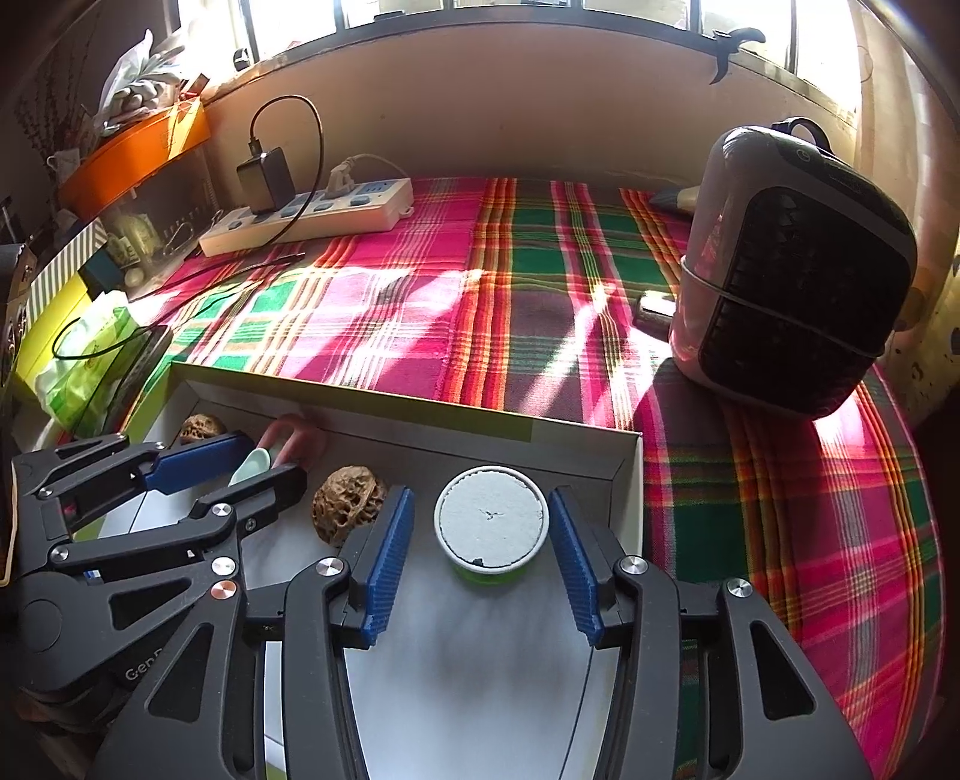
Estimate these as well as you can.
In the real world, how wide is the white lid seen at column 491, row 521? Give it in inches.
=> 1.3 in.
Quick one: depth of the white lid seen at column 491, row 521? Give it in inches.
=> 4.1 in.
